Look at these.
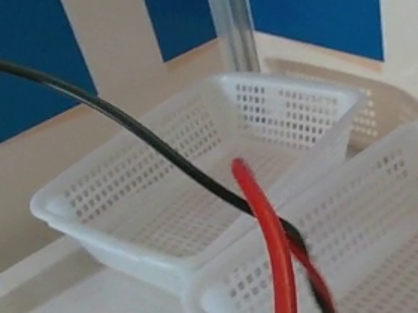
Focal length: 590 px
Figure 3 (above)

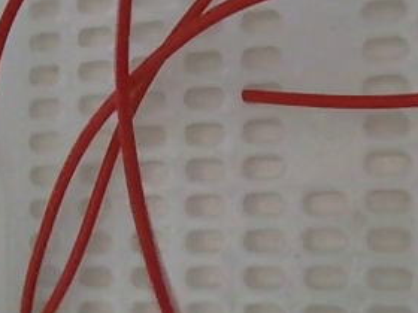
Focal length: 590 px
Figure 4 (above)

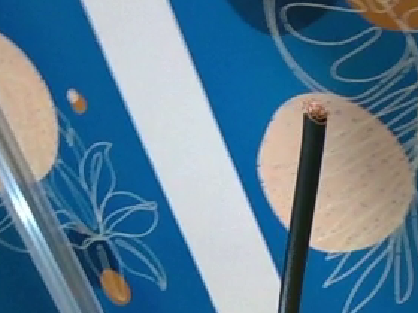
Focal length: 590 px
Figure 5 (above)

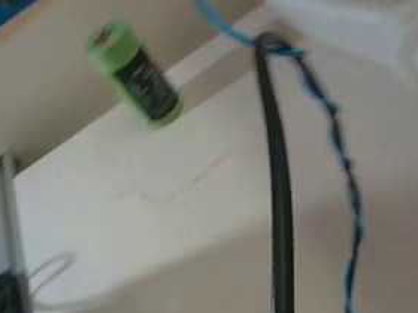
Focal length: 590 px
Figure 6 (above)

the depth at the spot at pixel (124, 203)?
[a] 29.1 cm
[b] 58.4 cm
b
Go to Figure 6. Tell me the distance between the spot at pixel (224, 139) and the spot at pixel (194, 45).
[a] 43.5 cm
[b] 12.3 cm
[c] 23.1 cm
c
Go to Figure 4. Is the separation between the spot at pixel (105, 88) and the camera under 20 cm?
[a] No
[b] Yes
b
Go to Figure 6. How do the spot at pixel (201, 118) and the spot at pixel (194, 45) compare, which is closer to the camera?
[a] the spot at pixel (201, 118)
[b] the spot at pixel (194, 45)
a
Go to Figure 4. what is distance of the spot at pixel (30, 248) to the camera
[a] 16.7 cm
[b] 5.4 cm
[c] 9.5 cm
a
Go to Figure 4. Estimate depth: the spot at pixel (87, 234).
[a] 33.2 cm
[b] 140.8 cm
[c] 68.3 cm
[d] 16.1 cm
d
